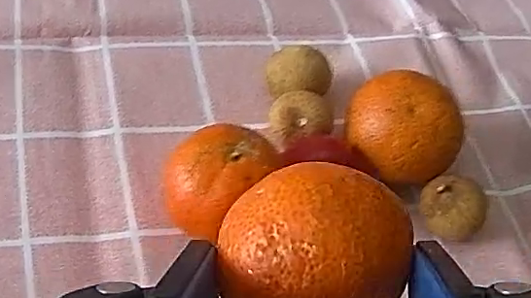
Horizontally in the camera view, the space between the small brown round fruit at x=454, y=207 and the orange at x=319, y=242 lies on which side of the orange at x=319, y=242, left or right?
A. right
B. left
A.
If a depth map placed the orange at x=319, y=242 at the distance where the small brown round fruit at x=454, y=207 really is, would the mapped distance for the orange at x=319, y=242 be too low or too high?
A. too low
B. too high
B.
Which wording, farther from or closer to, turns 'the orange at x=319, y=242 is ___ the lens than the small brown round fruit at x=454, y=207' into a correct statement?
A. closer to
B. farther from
A.
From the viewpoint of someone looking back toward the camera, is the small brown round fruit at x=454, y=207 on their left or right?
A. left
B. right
A.
